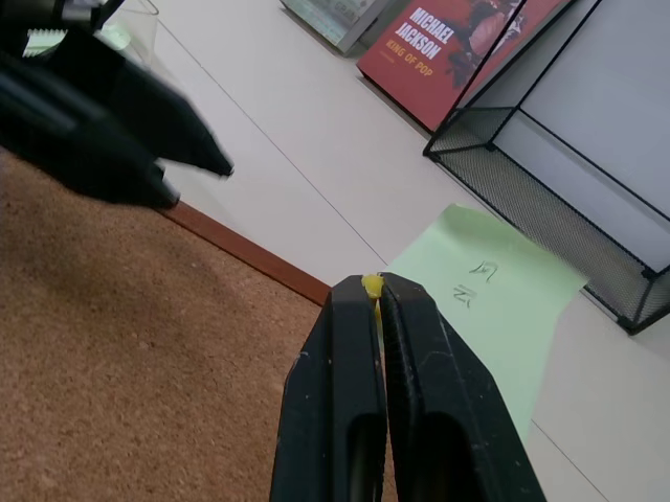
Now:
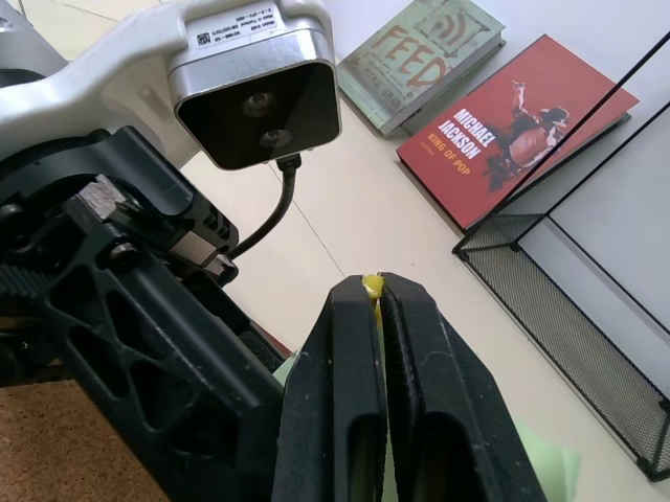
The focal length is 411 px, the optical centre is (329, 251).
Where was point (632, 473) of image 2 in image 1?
[614, 331]
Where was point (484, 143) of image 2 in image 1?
[443, 40]
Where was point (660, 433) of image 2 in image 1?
[641, 296]
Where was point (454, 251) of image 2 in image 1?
[425, 153]
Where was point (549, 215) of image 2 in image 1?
[520, 108]
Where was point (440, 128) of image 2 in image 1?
[397, 32]
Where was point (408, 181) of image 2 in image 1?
[373, 94]
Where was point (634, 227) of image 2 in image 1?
[605, 102]
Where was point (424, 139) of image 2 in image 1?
[383, 47]
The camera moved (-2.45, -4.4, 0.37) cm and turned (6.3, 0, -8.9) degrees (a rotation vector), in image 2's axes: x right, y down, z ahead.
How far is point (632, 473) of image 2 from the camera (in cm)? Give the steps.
In image 1: (614, 331)
Lens distortion: small
Corrected for the turn = (614, 331) rotated by (-6.3, 0, 8.9) degrees = (604, 424)
Shift in y = 424 - 473 = -49 px
Pixels from centre = 424 - 251 = 173 px
Depth = (focal length * move down - pixels from centre * move ahead) / shift = (411 * (-4.4) - 173 * 0.37) / (-49) = (-1808.4 - 64.01) / (-49) = -1872.41 / (-49) = 38.2 cm
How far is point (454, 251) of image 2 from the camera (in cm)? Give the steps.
In image 1: (425, 153)
Lens distortion: small
Corrected for the turn = (425, 153) rotated by (-6.3, 0, 8.9) degrees = (434, 215)
Shift in y = 215 - 251 = -36 px
Pixels from centre = 215 - 251 = -36 px
Depth = (focal length * move down - pixels from centre * move ahead) / shift = (411 * (-4.4) - (-36) * 0.37) / (-36) = (-1808.4 - (-13.32)) / (-36) = -1795.08 / (-36) = 49.9 cm
